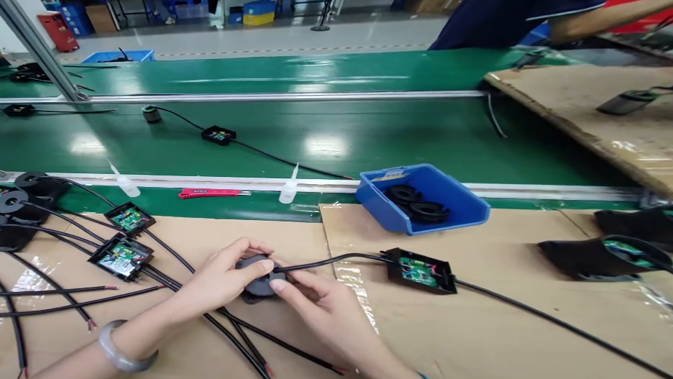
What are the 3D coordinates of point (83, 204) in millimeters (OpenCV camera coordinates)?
(-426, 29, 262)

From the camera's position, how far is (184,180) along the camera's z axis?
36.9 cm

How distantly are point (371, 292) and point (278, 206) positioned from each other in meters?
0.20

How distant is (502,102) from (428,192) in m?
0.50

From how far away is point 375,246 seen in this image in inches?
15.66

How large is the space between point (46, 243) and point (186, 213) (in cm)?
23.8

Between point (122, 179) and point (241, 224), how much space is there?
0.745 feet

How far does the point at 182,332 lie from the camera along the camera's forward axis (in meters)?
0.20

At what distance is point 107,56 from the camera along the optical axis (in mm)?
933

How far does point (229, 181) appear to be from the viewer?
0.40 metres

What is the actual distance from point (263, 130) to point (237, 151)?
2.571ft

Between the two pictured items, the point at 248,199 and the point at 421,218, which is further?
the point at 421,218

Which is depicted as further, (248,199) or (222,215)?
(248,199)

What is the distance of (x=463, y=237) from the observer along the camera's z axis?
46.3cm

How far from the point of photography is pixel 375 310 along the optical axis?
0.32 metres

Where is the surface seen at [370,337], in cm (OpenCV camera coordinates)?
(2.8, 17.0, 22.5)

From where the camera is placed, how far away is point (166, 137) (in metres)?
0.50

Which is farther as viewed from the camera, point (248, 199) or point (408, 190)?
point (408, 190)

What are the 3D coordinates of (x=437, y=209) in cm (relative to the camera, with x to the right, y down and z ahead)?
(13.5, 4.3, 46.0)

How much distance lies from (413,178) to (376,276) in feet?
0.78

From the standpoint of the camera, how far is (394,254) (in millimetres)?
372
